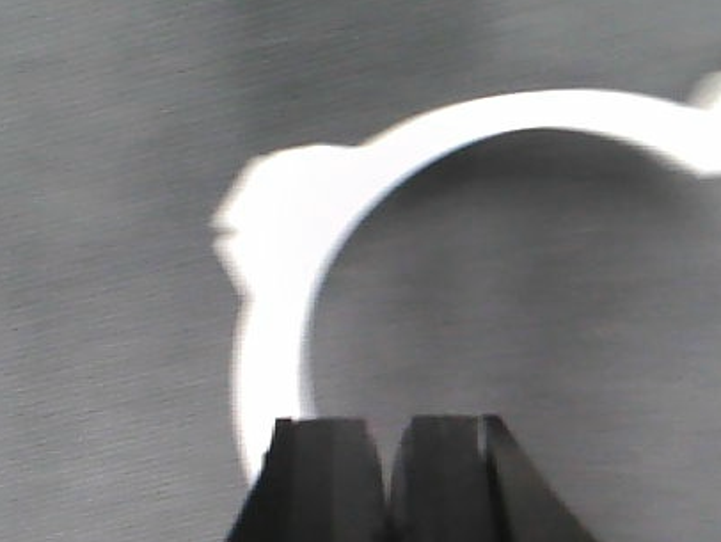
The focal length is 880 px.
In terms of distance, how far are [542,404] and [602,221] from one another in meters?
0.043

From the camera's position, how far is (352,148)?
0.608 feet

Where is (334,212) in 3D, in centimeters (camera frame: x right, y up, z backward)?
(-0.5, 1.2, -18.3)

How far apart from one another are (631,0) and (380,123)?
2.21 inches

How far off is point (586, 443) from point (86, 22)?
14.1cm

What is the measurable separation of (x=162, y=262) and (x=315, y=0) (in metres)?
0.065

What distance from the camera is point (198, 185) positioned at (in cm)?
19.0

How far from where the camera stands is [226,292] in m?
0.194

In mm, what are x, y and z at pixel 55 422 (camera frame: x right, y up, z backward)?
(-69, -34, -204)

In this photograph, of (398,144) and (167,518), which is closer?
(398,144)

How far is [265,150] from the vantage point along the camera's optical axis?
0.187m

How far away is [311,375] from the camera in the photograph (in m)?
0.197

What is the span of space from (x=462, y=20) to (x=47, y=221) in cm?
9.9

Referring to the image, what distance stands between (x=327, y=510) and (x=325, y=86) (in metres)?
0.115

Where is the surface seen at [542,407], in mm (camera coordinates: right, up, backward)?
(40, -30, -194)

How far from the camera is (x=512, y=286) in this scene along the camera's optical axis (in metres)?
0.189

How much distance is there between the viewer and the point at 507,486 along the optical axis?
8.9 centimetres

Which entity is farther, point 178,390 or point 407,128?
point 178,390

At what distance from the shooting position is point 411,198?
0.612 ft

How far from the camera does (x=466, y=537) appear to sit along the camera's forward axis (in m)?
0.084
